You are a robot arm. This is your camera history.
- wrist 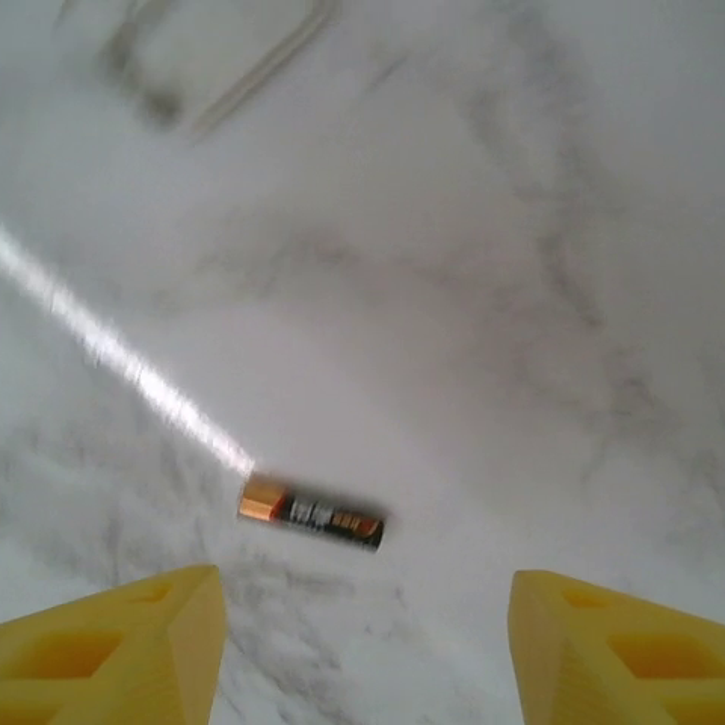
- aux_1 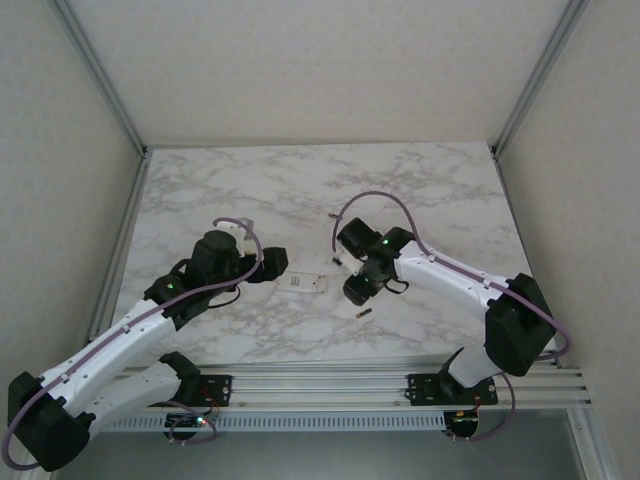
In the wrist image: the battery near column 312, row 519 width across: 13 mm.
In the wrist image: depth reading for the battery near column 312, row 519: 173 mm.
